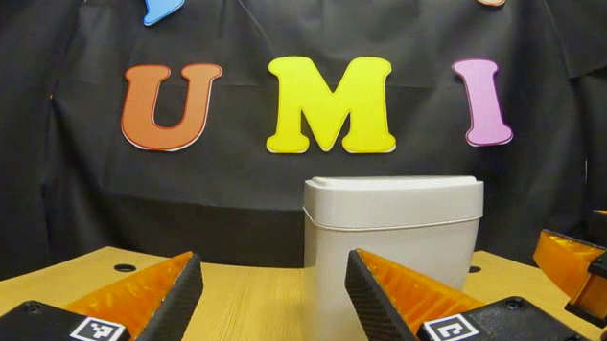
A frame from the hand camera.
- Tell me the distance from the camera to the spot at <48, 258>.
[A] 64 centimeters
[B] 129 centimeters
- A
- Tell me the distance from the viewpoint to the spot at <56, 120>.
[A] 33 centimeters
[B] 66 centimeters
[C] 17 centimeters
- B
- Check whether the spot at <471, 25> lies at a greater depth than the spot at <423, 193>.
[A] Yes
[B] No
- A
